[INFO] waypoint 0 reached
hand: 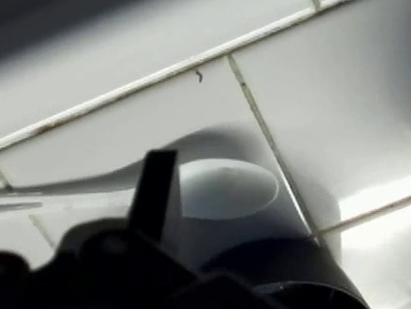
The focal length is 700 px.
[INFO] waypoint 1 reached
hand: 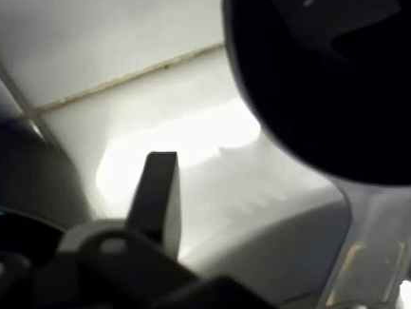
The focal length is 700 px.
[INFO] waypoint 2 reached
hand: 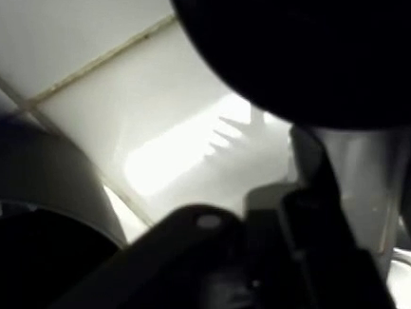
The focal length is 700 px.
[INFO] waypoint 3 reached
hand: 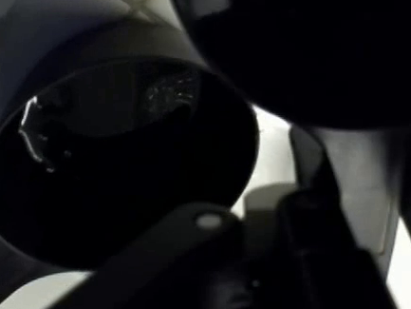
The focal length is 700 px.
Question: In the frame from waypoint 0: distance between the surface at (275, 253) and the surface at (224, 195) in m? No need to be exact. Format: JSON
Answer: {"estimate_m": 0.04}

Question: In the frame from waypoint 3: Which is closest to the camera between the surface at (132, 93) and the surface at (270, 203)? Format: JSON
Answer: {"estimate": "surface at (270, 203)"}

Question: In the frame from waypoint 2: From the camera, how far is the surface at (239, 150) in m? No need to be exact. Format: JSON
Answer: {"estimate_m": 0.21}

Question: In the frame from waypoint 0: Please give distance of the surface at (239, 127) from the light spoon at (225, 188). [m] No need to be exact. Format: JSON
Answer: {"estimate_m": 0.03}

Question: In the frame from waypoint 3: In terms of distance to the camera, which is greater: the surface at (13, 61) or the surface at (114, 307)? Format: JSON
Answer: {"estimate": "surface at (13, 61)"}

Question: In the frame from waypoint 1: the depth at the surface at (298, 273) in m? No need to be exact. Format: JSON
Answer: {"estimate_m": 0.25}

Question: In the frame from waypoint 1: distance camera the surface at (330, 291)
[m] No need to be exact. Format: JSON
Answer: {"estimate_m": 0.18}

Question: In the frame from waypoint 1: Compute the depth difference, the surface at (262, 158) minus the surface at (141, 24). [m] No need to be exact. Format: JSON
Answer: {"estimate_m": 0.04}

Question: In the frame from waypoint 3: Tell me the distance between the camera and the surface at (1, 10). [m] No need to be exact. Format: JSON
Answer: {"estimate_m": 0.21}

